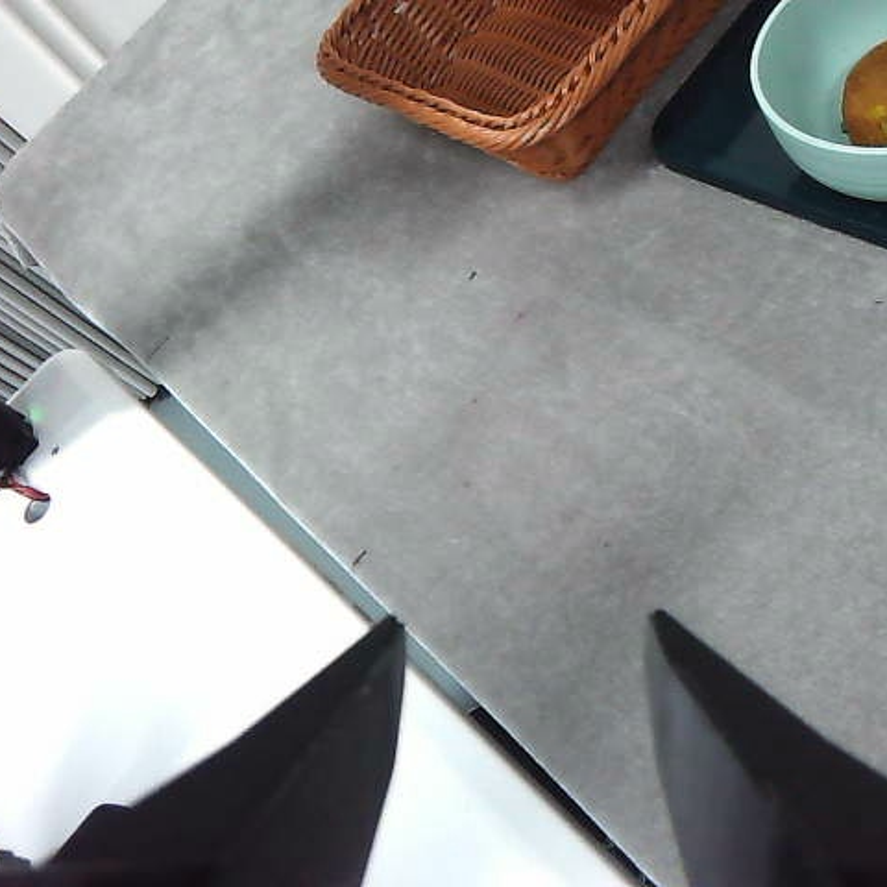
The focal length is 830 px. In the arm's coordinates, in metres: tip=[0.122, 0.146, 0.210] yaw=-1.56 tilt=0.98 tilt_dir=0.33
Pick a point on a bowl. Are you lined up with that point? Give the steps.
Bowl: pixel (802, 141)
Spot straight below the gripper: (765, 812)
Error right in the image ≈ 0.057 m
Error up in the image ≈ 0.225 m
Image right, in the arm's axes = (cos(yaw), sin(yaw)) = (cos(-1.56), sin(-1.56)) = (0.011, -1.000)
Image up, in the arm's axes = (-sin(yaw), cos(yaw)) = (1.000, 0.011)
Move = error right × image right + error up × image up = 0.057 × (0.011, -1.000) + 0.225 × (1.000, 0.011) = (0.226, -0.055) m
New position = tip + move = (0.122, 0.146) + (0.226, -0.055) = (0.348, 0.091) m
Length of the move = √(0.226² + (-0.055)²) = 0.233 m
Lined up (within 0.02 m)? 0.233 ≥ 0.02, so no
